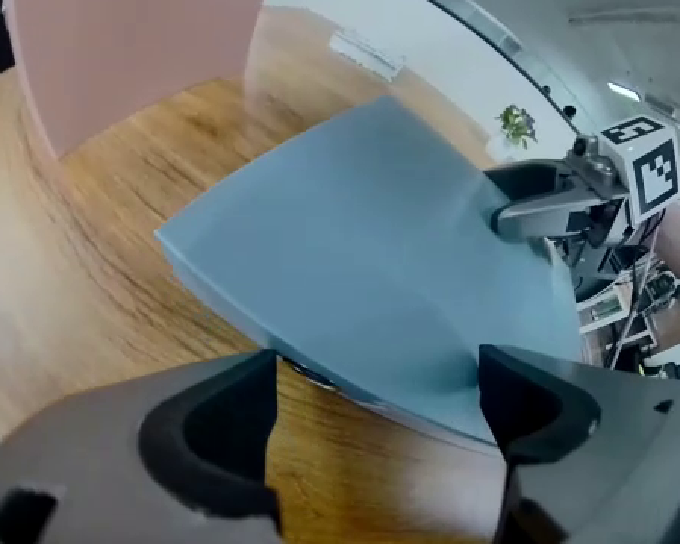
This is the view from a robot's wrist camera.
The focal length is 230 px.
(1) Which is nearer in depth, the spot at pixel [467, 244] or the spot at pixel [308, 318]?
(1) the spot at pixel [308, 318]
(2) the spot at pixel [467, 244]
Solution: 1
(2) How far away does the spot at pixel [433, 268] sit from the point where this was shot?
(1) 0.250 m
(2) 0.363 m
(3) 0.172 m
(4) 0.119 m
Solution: 4
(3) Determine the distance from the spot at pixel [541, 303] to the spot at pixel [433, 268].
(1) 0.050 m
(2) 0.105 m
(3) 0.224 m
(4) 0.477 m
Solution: 2
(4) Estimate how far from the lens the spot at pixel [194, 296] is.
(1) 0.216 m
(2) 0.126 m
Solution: 2
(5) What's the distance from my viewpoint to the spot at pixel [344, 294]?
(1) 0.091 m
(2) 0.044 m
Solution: 1
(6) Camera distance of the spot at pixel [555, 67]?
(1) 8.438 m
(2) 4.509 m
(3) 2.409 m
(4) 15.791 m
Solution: 3
